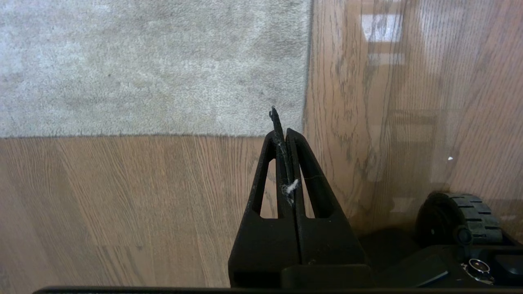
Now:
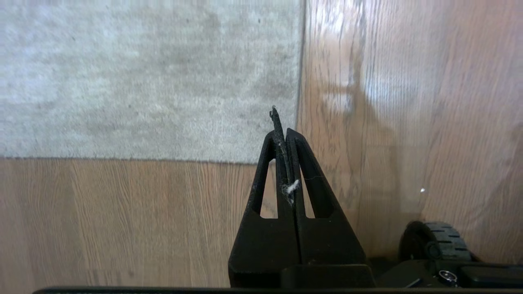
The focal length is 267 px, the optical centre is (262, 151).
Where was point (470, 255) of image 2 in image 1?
[502, 235]
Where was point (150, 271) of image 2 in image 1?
[157, 245]
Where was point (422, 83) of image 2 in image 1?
[466, 29]
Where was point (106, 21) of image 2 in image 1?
out of view
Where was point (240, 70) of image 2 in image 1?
[236, 24]
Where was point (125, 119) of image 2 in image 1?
[107, 91]
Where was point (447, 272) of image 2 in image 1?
[478, 261]
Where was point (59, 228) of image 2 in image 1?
[59, 207]
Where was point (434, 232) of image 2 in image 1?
[461, 208]
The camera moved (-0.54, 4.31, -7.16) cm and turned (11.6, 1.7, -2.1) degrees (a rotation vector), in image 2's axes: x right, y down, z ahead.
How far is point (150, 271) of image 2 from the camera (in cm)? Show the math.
In image 1: (157, 245)
Lens distortion: small
With the camera's turn undone = (157, 245) rotated by (-11.6, -1.7, 2.1) degrees = (132, 308)
Disparity in y = 308 - 271 = 37 px
Pixels from centre = 308 - 151 = 157 px
Depth = (focal length · move down - pixels from centre · move ahead) / disparity = (267 · 4.31 - 157 · (-7.16)) / 37 = (1150.77 - (-1124.12)) / 37 = 2274.89 / 37 = 61.5 cm
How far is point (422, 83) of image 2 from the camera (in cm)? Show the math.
In image 1: (466, 29)
Lens distortion: small
With the camera's turn undone = (466, 29) rotated by (-11.6, -1.7, 2.1) degrees = (444, 98)
Disparity in x = 444 - 422 = 22 px
Pixels from centre = 444 - 262 = 182 px
Depth = (focal length · move right - pixels from centre · move ahead) / disparity = (267 · (-0.54) - 182 · (-7.16)) / 22 = (-144.18 - (-1303.12)) / 22 = 1158.94 / 22 = 52.7 cm
